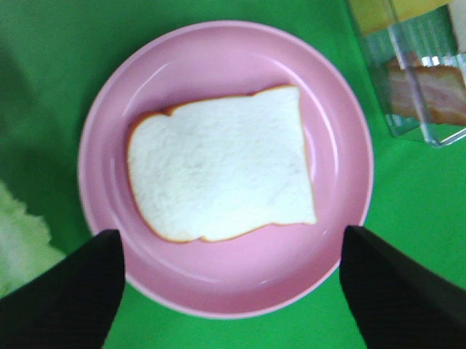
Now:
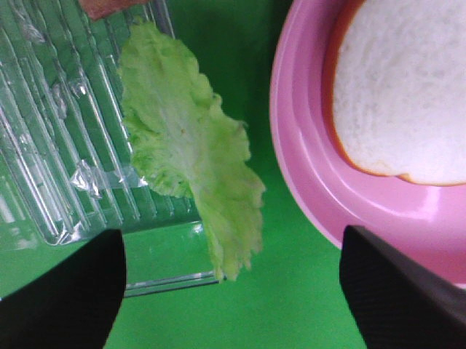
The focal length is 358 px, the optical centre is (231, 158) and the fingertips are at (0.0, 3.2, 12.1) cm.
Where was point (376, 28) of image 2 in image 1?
[149, 144]
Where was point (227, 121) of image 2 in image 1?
[30, 218]
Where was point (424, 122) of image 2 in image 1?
[201, 198]
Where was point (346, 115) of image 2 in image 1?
[147, 203]
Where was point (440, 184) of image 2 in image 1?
[228, 238]
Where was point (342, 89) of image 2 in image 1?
[139, 186]
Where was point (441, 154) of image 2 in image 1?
[220, 217]
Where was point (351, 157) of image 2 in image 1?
[160, 233]
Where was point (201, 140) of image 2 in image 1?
[17, 238]
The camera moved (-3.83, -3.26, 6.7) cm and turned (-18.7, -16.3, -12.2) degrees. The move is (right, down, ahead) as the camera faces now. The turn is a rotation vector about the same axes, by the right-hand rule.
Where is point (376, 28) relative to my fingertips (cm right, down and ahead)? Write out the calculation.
Match in image 1: (149, 144)
Lens distortion: small
With the camera's turn undone = (149, 144) rotated by (18.7, 16.3, 12.2) degrees = (268, 16)
Shift in x = 268 − 376 = -108 px
Pixels from centre = 268 − 231 = 37 px
Depth = (focal length × move right − pixels from centre × move ahead) ÷ shift = (358 × (-3.83) − 37 × 6.7) ÷ (-108) = (-1371.14 − 247.9) ÷ (-108) = -1619.04 ÷ (-108) = 15.0 cm
Right of the camera = (x − centre x) × depth ÷ focal length = (376 − 231) × 15.0 ÷ 358 = 6.1 cm
Down from the camera = (y − centre y) × depth ÷ focal length = (28 − 158) × 15.0 ÷ 358 = -5.4 cm
From the fingertips = (right, down, depth) − fingertips = (6.1, -5.4, 15.0) − (0.0, 3.2, 12.1) = (6.1, -8.6, 2.9) cm
Is that point where the fingertips would close? no
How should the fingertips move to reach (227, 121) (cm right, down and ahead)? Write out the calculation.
Match in image 1: (30, 218)
Lens distortion: small
With the camera's turn undone = (30, 218) rotated by (18.7, 16.3, 12.2) degrees = (151, 70)
Shift in x = 151 − 227 = -76 px
Pixels from centre = 151 − 231 = -80 px
Depth = (focal length × move right − pixels from centre × move ahead) ÷ shift = (358 × (-3.83) − (-80) × 6.7) ÷ (-76) = (-1371.14 − (-536)) ÷ (-76) = -835.14 ÷ (-76) = 11.0 cm
Right of the camera = (x − centre x) × depth ÷ focal length = (227 − 231) × 11.0 ÷ 358 = -0.1 cm
Down from the camera = (y − centre y) × depth ÷ focal length = (121 − 158) × 11.0 ÷ 358 = -1.1 cm
From the fingertips = (right, down, depth) − fingertips = (-0.1, -1.1, 11.0) − (0.0, 3.2, 12.1) = (-0.1, -4.3, -1.1) cm
Is that point where the fingertips would close? no
